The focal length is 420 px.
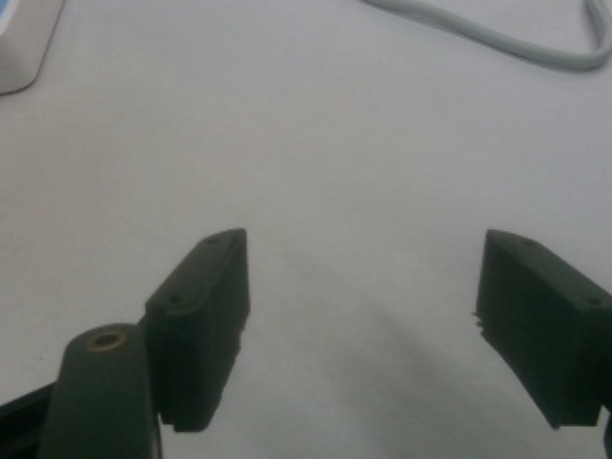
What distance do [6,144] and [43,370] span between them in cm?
12.3

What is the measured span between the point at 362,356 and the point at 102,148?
15.3cm

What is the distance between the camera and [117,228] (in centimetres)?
17.1

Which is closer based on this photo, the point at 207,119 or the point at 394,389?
the point at 394,389

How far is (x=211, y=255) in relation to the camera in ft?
0.278

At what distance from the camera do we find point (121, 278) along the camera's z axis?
158 mm

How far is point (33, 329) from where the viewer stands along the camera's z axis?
0.485ft

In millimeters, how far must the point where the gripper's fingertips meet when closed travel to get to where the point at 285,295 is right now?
46

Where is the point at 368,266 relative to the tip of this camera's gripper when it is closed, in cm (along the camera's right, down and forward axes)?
(0.8, 0.7, 4.1)

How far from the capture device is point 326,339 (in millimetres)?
138

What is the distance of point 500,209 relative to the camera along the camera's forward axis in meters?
0.164

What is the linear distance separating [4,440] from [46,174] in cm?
15.8

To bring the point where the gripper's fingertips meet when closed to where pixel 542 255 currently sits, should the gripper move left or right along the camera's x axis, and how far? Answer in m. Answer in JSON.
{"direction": "right", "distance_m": 0.033}

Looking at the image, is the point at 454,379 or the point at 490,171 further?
the point at 490,171

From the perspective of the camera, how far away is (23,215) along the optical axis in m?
0.178

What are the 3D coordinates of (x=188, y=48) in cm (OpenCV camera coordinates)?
(-6.9, -10.6, 24.7)

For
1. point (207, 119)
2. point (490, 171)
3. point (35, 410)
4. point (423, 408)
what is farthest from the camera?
point (207, 119)

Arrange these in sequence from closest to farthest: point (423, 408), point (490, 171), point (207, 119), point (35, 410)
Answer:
point (35, 410)
point (423, 408)
point (490, 171)
point (207, 119)

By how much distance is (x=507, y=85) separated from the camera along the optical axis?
211 millimetres

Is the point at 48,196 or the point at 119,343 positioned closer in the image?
the point at 119,343

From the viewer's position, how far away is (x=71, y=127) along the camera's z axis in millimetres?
210

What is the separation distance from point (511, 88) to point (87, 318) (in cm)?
21.8

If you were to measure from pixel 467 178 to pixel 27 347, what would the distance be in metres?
0.177

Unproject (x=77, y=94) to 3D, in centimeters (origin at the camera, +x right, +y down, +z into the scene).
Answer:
(-12.1, -7.2, 22.7)

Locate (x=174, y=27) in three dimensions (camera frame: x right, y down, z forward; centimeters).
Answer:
(-8.1, -12.6, 26.3)

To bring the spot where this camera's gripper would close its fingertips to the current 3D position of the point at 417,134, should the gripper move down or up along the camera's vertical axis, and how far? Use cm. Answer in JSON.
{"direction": "up", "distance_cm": 5.1}

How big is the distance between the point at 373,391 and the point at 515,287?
0.062 metres
